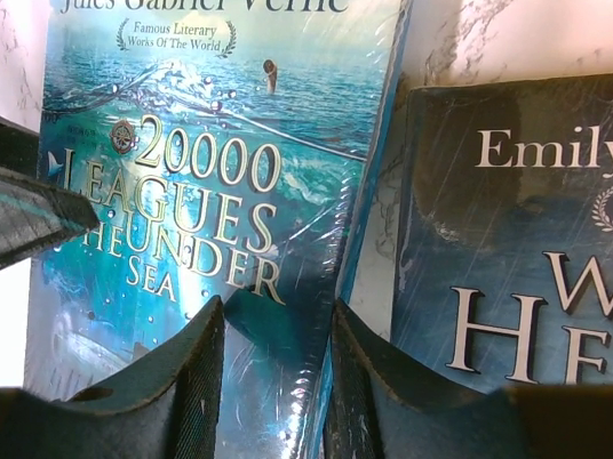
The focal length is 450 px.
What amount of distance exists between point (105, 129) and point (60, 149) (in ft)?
0.099

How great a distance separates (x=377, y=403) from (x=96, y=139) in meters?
0.152

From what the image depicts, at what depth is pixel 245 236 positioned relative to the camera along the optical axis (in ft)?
0.471

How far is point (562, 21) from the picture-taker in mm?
134

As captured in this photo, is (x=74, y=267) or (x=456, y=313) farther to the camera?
(x=74, y=267)

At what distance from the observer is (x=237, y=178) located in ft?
0.469

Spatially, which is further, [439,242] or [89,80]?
[89,80]

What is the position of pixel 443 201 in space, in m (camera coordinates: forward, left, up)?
(0.133, -0.040, 0.008)

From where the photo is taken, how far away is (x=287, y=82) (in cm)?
13.2

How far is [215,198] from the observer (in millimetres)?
147

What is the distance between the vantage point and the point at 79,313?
18.6 centimetres

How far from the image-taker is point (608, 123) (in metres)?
0.117

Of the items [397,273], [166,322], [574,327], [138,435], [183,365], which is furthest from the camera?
[166,322]

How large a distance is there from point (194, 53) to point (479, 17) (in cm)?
9.1

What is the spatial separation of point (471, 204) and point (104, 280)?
0.460 ft

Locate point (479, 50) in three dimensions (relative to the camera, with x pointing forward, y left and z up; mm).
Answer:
(145, -55, 57)

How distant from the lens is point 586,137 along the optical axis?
0.118 metres

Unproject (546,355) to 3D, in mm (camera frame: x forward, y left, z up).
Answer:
(121, -64, -34)

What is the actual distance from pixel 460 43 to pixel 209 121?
8.4 cm

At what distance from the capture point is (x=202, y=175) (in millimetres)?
149

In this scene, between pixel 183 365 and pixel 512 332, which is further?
pixel 512 332

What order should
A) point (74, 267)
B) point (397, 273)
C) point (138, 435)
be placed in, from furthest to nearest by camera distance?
point (74, 267) > point (397, 273) > point (138, 435)

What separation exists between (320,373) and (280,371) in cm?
1.4
